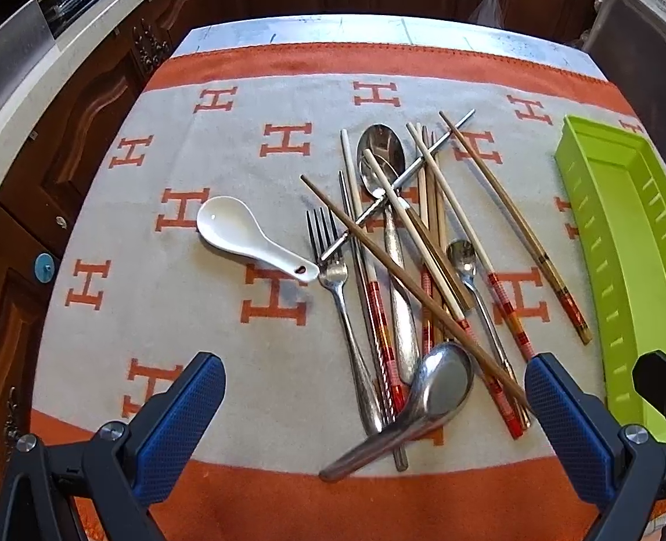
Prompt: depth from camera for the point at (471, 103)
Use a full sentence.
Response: The estimated depth of the point at (471, 103) from the camera is 33 cm.

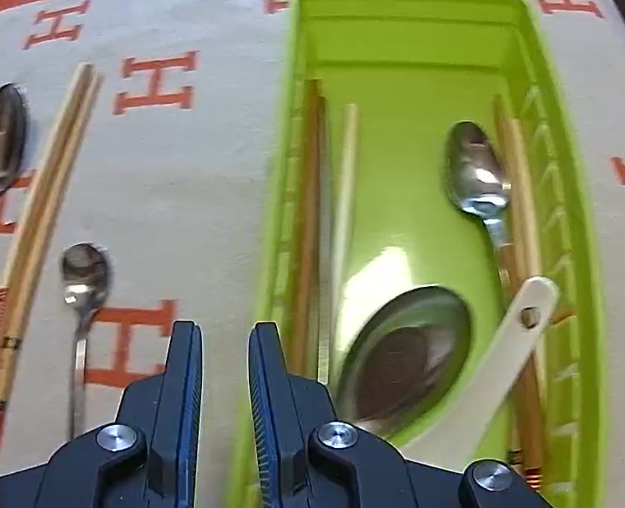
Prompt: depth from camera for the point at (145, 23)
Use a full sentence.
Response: The estimated depth of the point at (145, 23) from the camera is 28 cm.

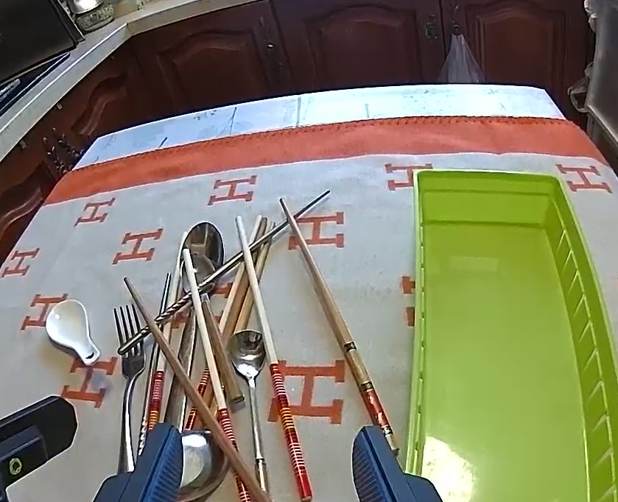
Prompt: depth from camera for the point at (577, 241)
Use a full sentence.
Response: The estimated depth of the point at (577, 241) from the camera is 27 cm.

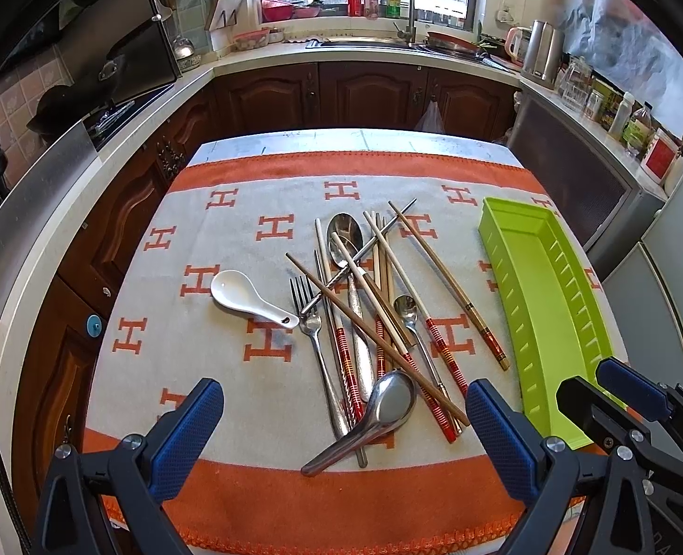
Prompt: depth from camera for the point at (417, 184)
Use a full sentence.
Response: The estimated depth of the point at (417, 184) from the camera is 40 cm.

